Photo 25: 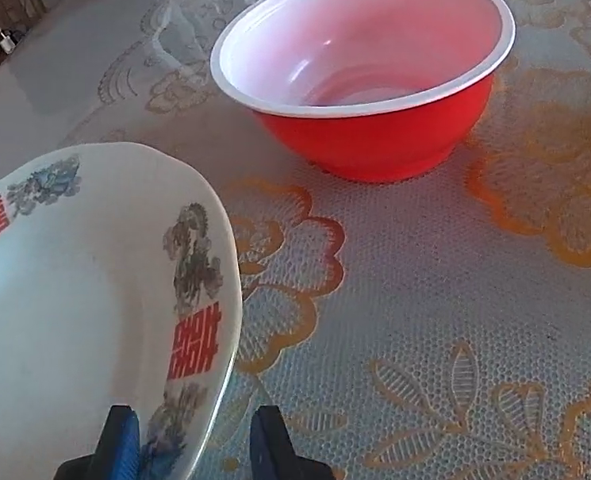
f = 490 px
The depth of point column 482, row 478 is 11.5 cm.
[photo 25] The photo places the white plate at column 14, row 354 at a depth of 17.2 cm.
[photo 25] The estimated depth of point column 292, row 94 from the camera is 20.7 cm.
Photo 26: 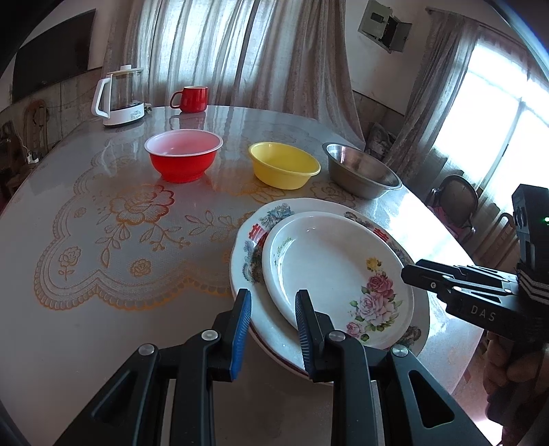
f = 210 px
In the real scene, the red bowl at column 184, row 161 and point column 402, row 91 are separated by 283.3 cm, point to point.
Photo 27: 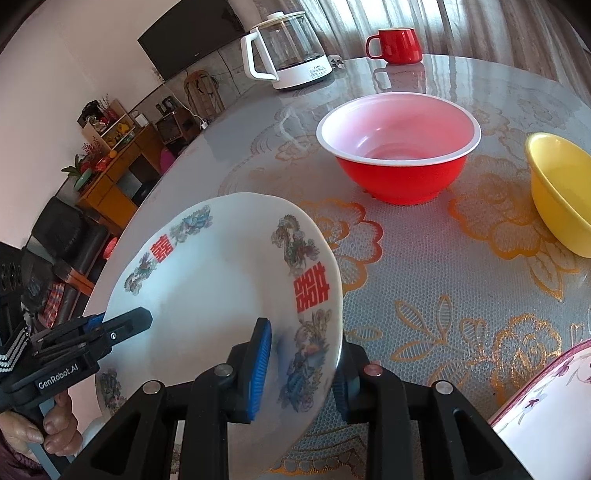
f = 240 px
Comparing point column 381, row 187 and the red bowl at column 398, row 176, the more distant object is point column 381, row 187.
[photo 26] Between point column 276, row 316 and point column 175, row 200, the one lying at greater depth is point column 175, row 200.
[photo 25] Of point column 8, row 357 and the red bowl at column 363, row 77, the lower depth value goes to point column 8, row 357.
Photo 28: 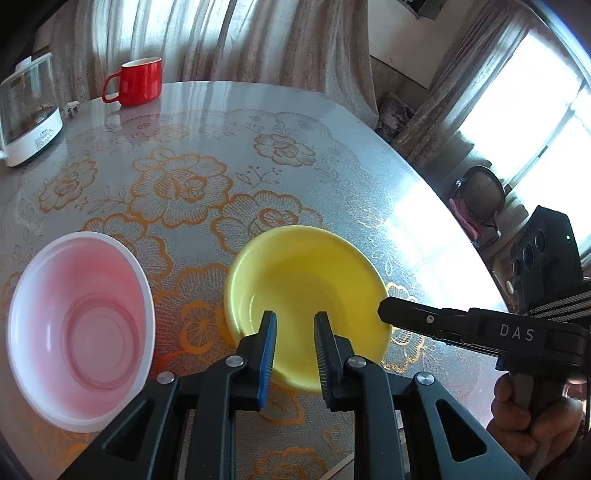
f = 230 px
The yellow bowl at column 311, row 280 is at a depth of 17.9 cm.
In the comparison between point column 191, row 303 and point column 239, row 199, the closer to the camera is point column 191, row 303.
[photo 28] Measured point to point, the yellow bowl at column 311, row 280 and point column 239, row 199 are 10.9 cm apart.
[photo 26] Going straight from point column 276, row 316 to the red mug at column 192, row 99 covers 65.7 cm.
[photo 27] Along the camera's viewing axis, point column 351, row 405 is 6.1 cm out.
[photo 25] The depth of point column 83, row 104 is 30.4 cm.
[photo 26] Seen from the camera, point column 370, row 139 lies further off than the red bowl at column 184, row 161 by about 197.1 cm.
